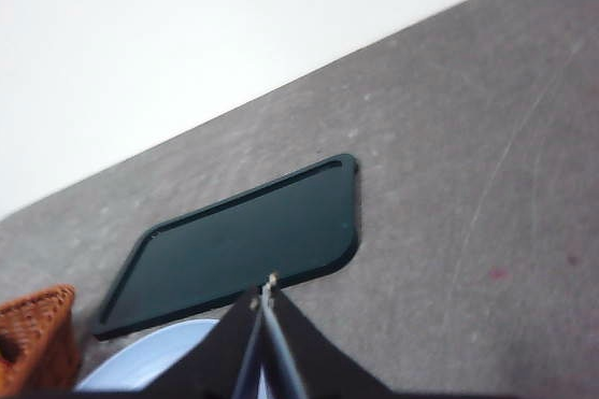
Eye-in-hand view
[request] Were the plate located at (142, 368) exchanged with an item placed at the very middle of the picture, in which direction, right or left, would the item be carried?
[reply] left
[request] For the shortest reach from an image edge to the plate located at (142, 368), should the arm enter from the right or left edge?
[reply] left
